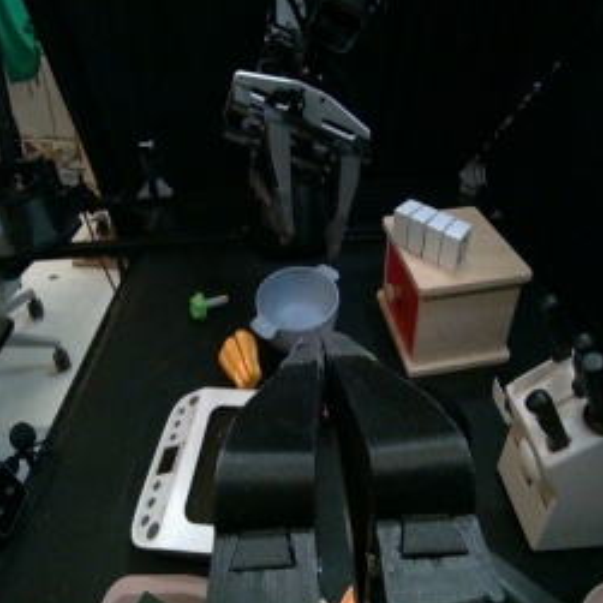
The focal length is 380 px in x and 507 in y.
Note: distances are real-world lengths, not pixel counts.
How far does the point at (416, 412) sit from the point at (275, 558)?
Approximately 4.0 centimetres
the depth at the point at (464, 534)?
Approximately 7.2 centimetres
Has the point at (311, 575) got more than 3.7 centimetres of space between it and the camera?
Yes
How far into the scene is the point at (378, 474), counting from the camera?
Approximately 7.7 centimetres
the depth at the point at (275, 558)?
Approximately 6.9 centimetres
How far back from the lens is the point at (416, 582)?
Approximately 6.6 centimetres
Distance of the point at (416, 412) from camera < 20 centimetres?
Yes
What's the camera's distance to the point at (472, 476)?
Approximately 7.3 centimetres
